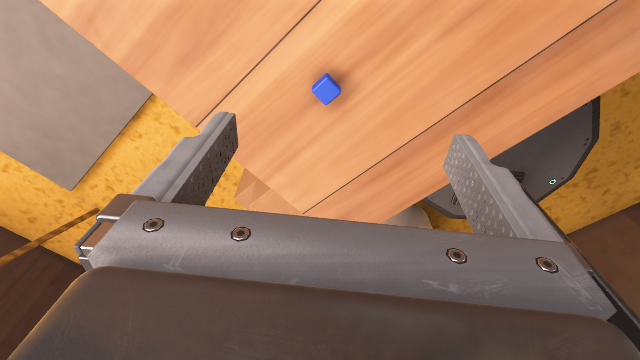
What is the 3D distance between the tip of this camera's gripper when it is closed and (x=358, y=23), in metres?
0.117

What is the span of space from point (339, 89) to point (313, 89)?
0.068ft

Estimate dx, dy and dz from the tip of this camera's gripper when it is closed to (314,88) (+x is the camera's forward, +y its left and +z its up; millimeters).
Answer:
(84, 16, 52)

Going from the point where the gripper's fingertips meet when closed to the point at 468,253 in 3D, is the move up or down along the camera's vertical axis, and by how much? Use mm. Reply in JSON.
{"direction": "down", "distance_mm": 38}

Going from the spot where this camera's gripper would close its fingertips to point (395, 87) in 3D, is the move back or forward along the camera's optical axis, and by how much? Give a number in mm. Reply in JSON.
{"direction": "forward", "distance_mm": 95}

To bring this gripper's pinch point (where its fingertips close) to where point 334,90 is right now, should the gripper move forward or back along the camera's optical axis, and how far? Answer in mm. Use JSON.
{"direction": "forward", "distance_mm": 84}

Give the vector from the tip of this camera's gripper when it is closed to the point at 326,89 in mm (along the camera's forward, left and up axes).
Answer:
(83, 6, 51)

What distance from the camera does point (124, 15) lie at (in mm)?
225

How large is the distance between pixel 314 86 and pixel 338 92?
2.0cm

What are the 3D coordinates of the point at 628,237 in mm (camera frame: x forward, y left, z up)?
(1259, -1258, -235)

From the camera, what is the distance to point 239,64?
0.246 m

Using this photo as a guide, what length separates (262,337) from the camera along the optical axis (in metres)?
0.052

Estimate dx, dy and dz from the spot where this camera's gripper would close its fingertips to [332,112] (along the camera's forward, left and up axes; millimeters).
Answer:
(108, 1, 38)

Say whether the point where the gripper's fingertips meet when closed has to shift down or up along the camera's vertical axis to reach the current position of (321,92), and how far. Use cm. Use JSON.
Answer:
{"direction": "up", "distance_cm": 4.9}

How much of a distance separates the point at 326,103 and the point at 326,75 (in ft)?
0.072

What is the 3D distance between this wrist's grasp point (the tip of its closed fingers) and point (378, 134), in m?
0.129

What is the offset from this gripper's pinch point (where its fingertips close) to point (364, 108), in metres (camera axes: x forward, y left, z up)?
(0.105, -0.027, 0.041)

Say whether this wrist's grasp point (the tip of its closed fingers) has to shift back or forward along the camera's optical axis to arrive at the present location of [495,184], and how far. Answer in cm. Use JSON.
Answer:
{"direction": "back", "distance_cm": 4.3}

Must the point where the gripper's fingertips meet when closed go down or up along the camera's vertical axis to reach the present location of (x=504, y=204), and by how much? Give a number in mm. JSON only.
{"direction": "down", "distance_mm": 30}

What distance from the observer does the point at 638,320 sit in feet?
1.771
